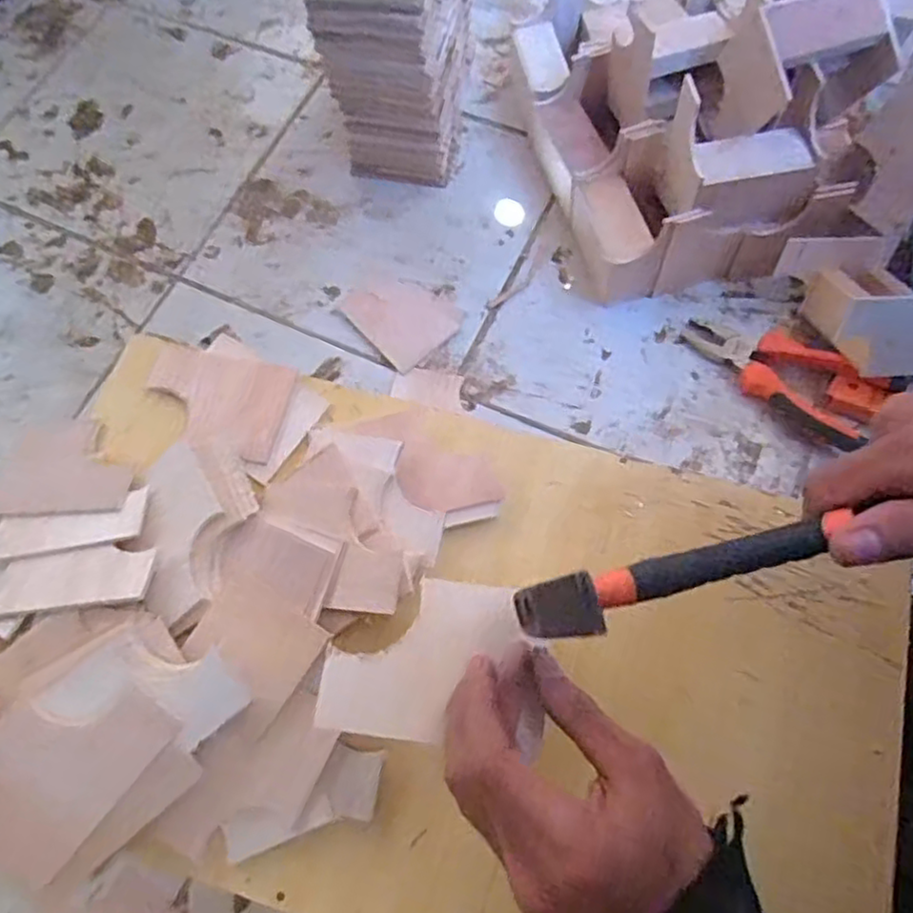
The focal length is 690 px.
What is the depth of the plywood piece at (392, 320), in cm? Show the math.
Endpoints: (367, 279), (436, 349)
Physical size ≈ 9.2 cm
Size in pixels = √((436 − 367)² + (349 − 279)²) = 98 px
Distance = focal length × physical size / size in pixels = 690 × 9.2 / 98 = 64.8 cm
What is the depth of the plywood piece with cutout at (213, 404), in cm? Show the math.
Endpoints: (150, 371), (283, 421)
Physical size ≈ 9.5 cm
Size in pixels = √((283 − 150)² + (421 − 371)²) = 142 px
Distance = focal length × physical size / size in pixels = 690 × 9.5 / 142 = 46.2 cm
